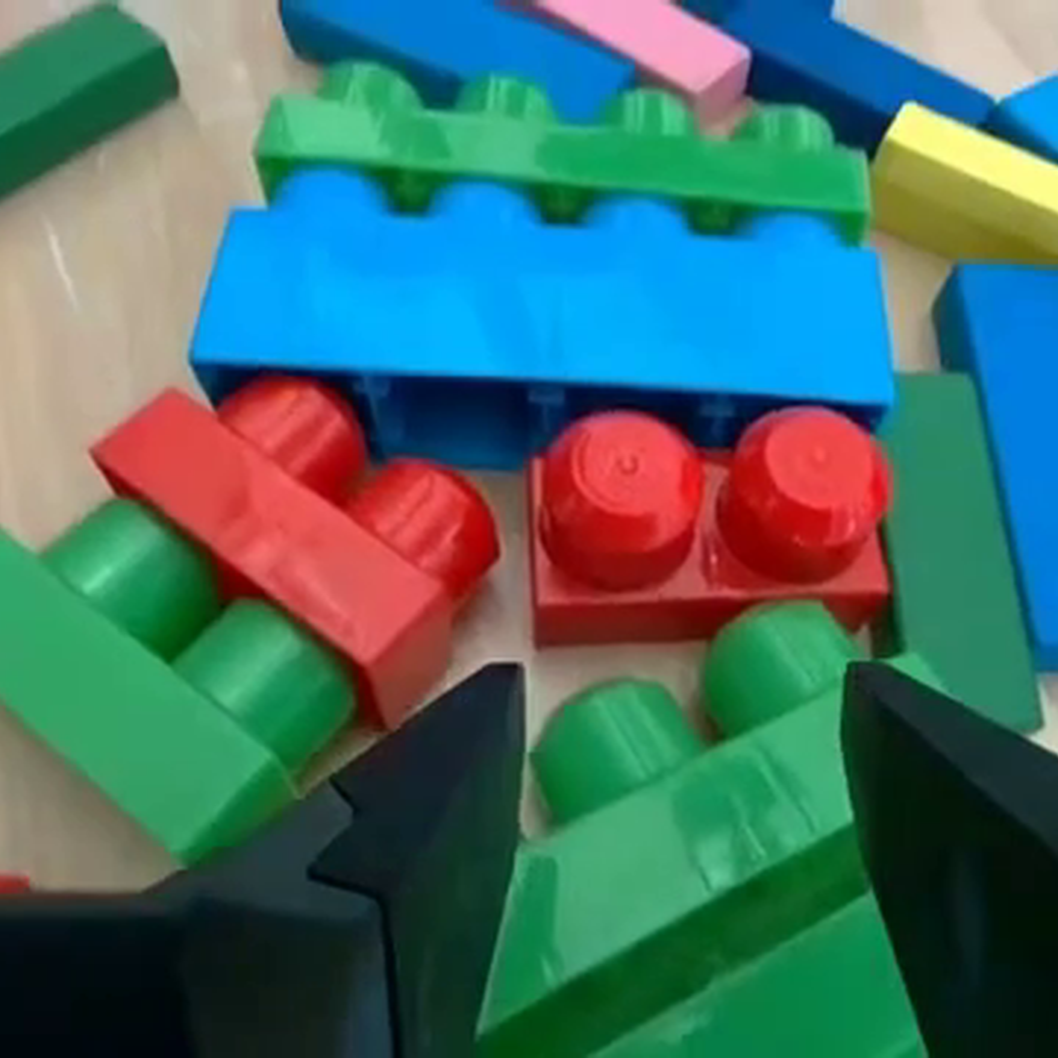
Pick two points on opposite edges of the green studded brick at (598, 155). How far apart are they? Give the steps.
Physical span: about 12.4 cm
Edge pixels: (264, 126), (864, 179)
Apparent span = sqrt((864 - 264)^2 + (179 - 126)^2) = 602 px
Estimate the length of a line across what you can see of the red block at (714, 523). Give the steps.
Physical span: about 5.8 cm
Edge pixels: (531, 530), (881, 517)
Apparent span = sqrt((881 - 531)^2 + (530 - 517)^2) = 350 px
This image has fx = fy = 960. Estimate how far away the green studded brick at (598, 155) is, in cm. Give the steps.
Distance = focal length * physical span / apparent span = 960 * 12.4 / 602 = 19.8 cm
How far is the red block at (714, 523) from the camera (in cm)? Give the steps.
Distance = focal length * physical span / apparent span = 960 * 5.8 / 350 = 15.9 cm
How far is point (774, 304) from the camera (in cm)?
18.0
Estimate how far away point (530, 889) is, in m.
0.13
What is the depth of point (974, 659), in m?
0.17
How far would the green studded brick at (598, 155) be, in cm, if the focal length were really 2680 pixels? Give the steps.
Distance = focal length * physical span / apparent span = 2680 * 12.4 / 602 = 55.2 cm
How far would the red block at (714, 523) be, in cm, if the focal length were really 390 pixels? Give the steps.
Distance = focal length * physical span / apparent span = 390 * 5.8 / 350 = 6.5 cm
